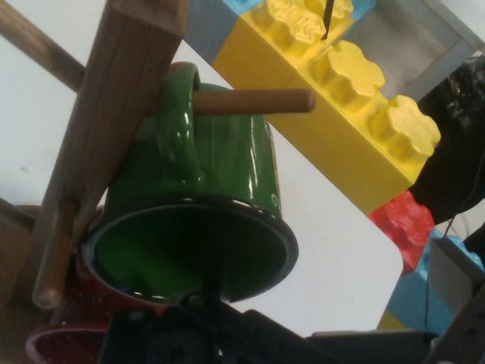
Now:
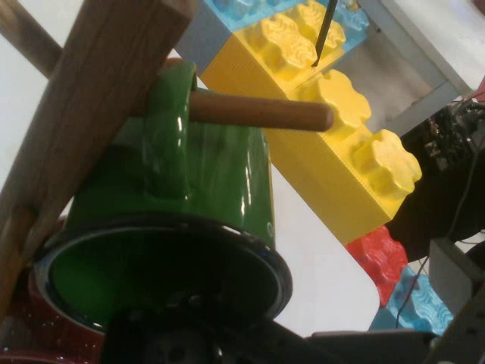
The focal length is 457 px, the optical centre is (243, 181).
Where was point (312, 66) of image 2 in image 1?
[322, 39]
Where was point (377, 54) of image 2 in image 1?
[390, 17]
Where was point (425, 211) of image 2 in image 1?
[448, 172]
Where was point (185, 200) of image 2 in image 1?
[198, 181]
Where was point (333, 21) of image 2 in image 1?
out of view
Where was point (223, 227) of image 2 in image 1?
[233, 201]
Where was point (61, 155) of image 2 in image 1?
[93, 154]
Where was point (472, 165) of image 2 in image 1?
out of view
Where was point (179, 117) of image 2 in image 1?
[185, 113]
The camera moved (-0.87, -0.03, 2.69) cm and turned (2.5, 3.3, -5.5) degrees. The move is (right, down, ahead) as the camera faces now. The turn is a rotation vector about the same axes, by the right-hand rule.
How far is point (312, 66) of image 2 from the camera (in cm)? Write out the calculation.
In image 1: (322, 39)
Lens distortion: small
Corrected for the turn = (322, 39) rotated by (-2.5, -3.3, 5.5) degrees = (306, 68)
Shift in x = 306 - 312 = -6 px, too small to triangulate
Estimated depth: about 91.7 cm
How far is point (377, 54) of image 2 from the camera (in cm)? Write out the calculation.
In image 1: (390, 17)
Lens distortion: small
Corrected for the turn = (390, 17) rotated by (-2.5, -3.3, 5.5) degrees = (373, 55)
Shift in x = 373 - 377 = -4 px, too small to triangulate
Estimated depth: about 232.4 cm
